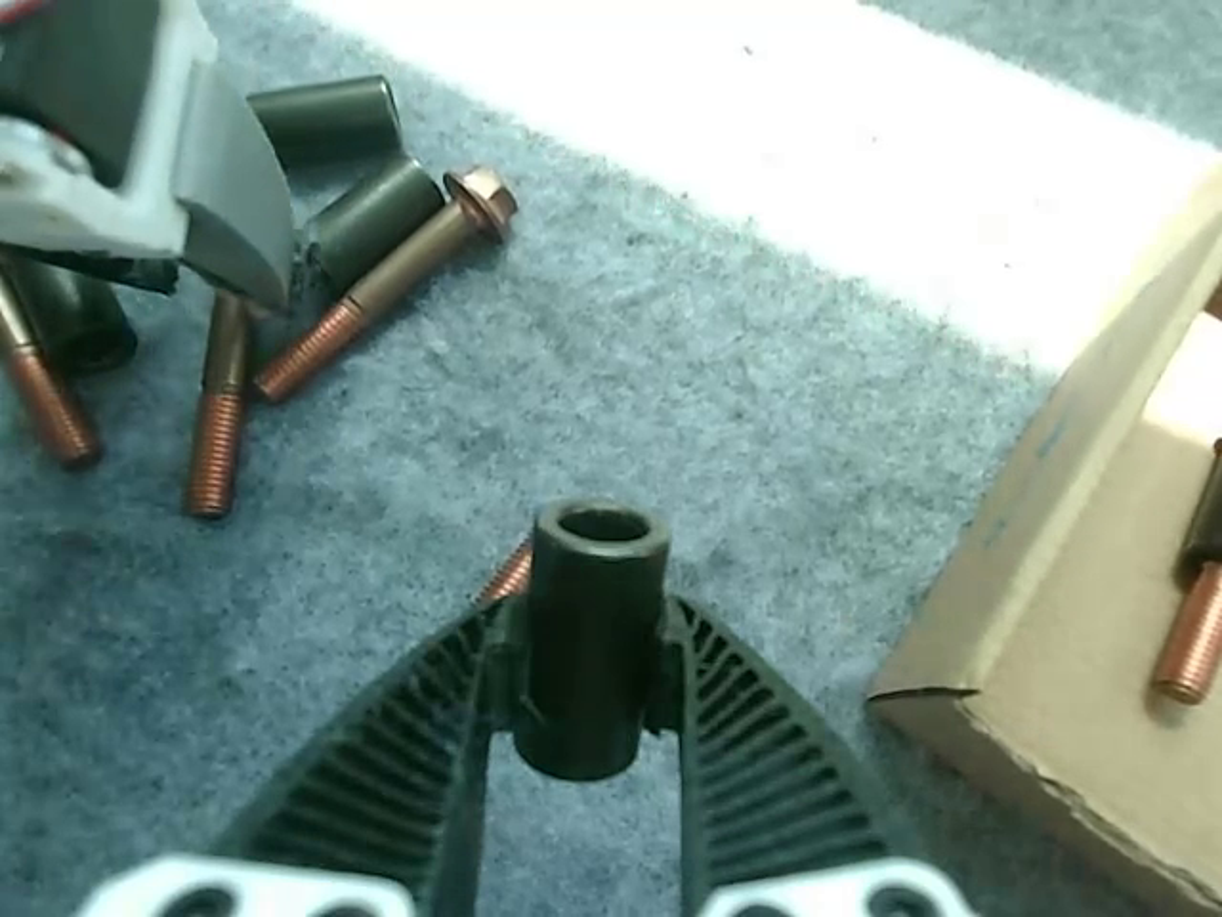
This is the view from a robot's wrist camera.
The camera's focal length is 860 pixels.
* **the black sleeve span across:** 0.019 metres
* **physical length of the black sleeve:** 0.039 metres
